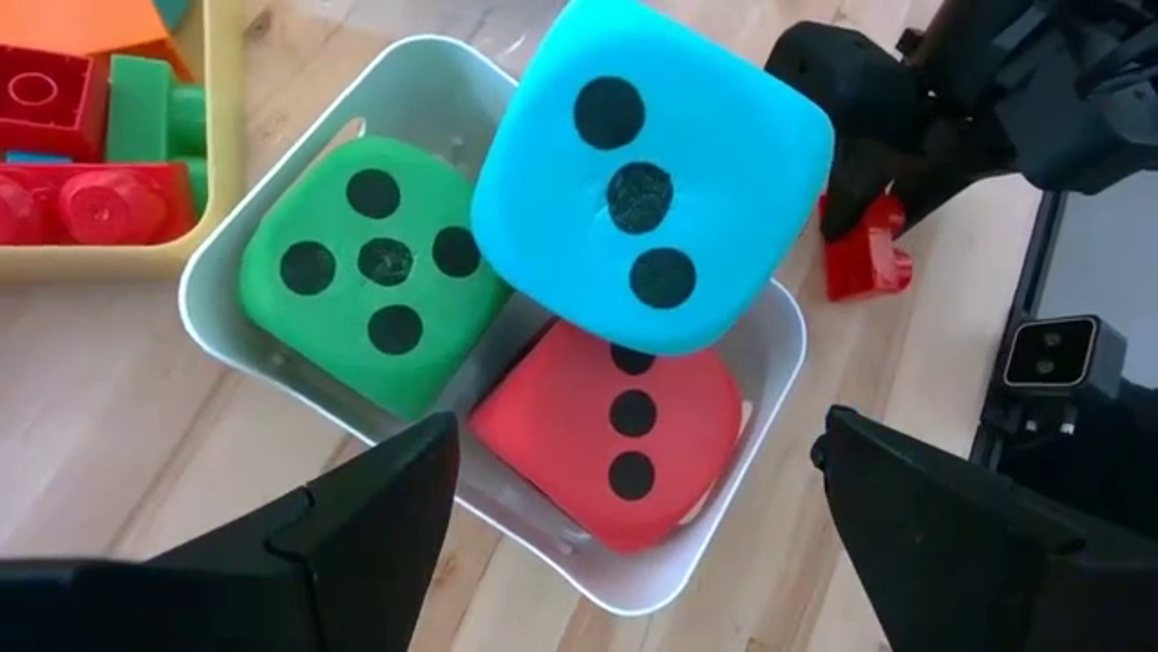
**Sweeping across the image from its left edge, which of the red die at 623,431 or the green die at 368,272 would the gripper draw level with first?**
the green die

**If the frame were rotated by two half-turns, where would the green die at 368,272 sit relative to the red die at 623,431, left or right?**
left

